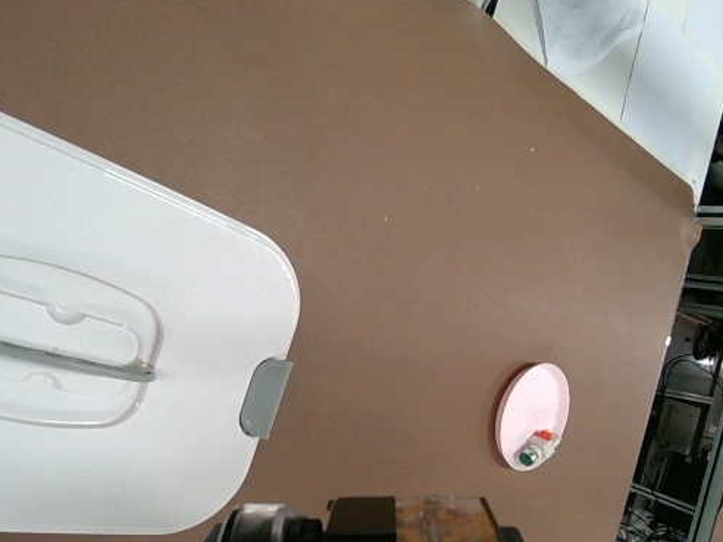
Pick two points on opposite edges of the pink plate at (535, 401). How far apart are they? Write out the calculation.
Real size: about 18.3 cm
Opposite edges: (511, 468), (553, 364)
Size in the image = sqrt((553 - 511)^2 + (468 - 364)^2) = 112 px
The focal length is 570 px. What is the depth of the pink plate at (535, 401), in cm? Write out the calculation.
Distance = focal length * real size / size in the image = 570 * 18.3 / 112 = 93.1 cm
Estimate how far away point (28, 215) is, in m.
0.326
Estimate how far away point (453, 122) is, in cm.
71.6
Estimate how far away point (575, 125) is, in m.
0.878
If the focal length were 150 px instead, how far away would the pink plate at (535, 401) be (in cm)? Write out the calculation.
Distance = focal length * real size / size in the image = 150 * 18.3 / 112 = 24.5 cm
